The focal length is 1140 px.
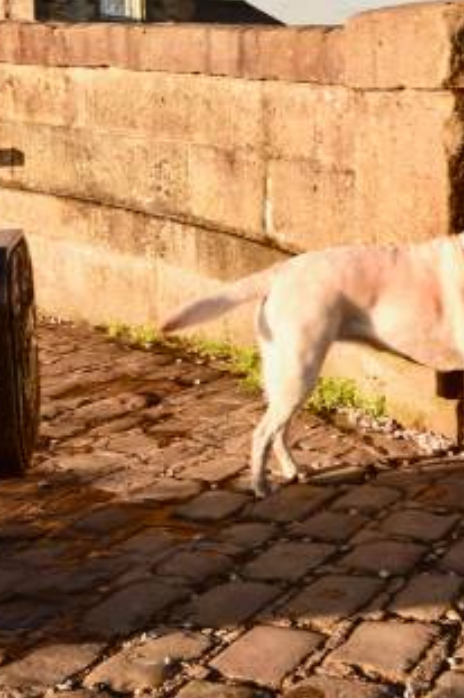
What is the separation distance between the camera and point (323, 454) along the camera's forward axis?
16.1 ft

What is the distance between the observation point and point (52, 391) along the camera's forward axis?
6.18m

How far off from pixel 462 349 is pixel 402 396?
0.83 meters

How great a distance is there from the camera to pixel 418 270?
4.42 meters

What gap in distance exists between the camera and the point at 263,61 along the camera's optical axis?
19.5ft

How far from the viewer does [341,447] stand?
5005mm

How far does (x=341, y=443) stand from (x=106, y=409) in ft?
4.31

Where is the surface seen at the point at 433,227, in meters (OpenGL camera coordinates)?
(0.86, 0.52, -4.80)

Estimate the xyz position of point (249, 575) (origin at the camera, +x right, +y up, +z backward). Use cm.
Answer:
(6, -72, -372)

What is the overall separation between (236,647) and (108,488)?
151 cm

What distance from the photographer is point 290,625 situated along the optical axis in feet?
11.0

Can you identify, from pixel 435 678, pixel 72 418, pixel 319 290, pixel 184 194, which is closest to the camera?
pixel 435 678

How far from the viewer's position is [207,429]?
5.36 metres

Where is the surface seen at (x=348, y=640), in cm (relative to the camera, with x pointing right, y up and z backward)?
(32, -80, -322)

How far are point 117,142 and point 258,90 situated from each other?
4.95ft

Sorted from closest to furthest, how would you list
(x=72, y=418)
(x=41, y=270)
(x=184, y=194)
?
(x=72, y=418) → (x=184, y=194) → (x=41, y=270)

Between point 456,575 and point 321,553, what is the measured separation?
480mm

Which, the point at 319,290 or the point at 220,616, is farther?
the point at 319,290

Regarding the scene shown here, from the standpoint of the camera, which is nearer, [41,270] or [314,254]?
[314,254]

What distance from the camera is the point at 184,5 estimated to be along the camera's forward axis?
23.7 meters

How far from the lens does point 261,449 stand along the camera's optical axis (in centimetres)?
442

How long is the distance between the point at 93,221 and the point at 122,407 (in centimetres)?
227

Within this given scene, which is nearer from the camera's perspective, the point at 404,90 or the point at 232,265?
the point at 404,90
